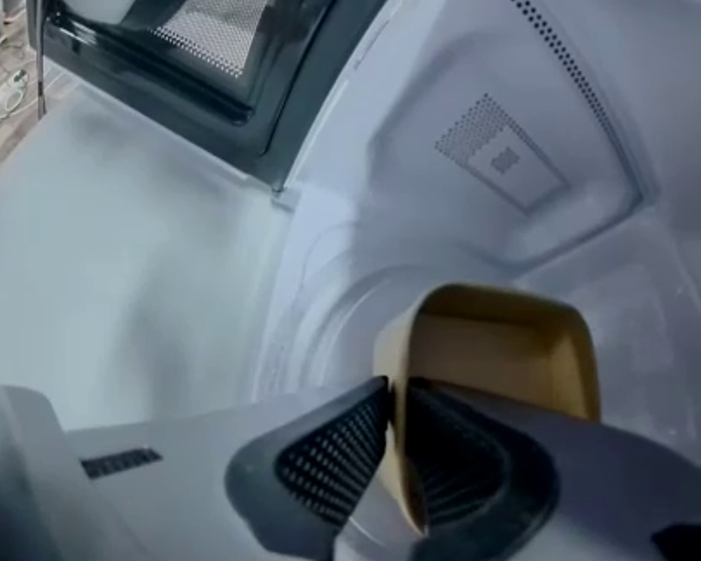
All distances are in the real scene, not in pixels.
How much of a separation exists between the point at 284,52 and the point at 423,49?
0.079 meters

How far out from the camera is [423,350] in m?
0.144

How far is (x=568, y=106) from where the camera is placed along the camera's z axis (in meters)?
0.100

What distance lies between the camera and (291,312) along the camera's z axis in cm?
15.1

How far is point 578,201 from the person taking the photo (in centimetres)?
17.6

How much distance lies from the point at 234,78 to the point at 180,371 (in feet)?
0.613

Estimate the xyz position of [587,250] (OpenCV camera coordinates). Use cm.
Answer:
(24.2, -2.5, 19.9)

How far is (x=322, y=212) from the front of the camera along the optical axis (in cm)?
18.4

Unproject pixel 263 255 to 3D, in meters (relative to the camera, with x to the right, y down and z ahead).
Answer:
(-0.067, -0.018, 0.201)

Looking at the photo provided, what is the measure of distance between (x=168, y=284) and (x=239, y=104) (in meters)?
0.129

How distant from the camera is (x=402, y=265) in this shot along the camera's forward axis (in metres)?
0.194

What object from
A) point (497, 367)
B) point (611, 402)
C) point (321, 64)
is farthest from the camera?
point (611, 402)

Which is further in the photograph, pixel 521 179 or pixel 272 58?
pixel 521 179

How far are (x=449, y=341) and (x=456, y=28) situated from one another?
0.165 m

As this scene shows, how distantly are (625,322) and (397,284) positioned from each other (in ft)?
0.753

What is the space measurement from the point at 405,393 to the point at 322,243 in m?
0.108

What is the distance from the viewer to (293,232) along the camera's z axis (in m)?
0.170

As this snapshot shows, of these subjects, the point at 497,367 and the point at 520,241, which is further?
the point at 520,241

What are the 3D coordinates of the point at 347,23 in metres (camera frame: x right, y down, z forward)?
(-0.008, -0.127, 0.095)

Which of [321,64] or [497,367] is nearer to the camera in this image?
[321,64]

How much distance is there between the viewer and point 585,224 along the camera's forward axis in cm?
18.6

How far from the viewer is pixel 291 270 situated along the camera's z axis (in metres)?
0.160

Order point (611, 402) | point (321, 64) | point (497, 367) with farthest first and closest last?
1. point (611, 402)
2. point (497, 367)
3. point (321, 64)
